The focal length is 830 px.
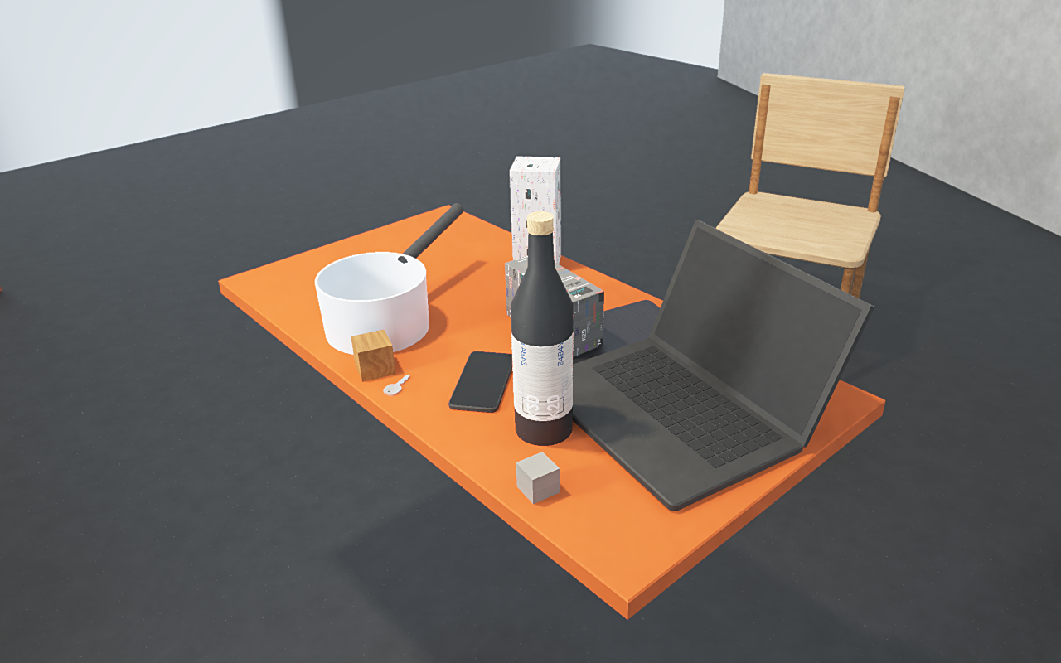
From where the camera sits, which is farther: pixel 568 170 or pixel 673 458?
pixel 568 170

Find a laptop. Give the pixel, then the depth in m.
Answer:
[720, 371], 1.146 m

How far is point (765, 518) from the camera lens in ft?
6.881

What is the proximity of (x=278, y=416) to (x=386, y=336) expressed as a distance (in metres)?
1.446

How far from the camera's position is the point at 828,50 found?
15.664 feet

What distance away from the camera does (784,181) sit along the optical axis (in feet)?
13.638

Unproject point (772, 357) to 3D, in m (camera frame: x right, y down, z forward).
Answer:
(0.316, 0.034, 1.079)

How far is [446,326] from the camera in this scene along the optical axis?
1.332 metres

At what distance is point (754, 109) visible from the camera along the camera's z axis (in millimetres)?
5262

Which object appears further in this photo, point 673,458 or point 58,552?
point 58,552

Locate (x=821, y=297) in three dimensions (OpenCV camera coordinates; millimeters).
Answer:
(362, -43, 1028)

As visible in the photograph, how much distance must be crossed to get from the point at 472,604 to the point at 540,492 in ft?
3.344

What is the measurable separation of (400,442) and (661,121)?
335.6cm

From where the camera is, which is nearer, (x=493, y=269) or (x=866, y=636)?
(x=493, y=269)

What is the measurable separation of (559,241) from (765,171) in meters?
3.090

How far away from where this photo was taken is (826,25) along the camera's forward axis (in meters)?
4.750

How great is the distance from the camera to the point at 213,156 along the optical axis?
469.3 cm

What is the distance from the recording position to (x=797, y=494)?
2.172 m
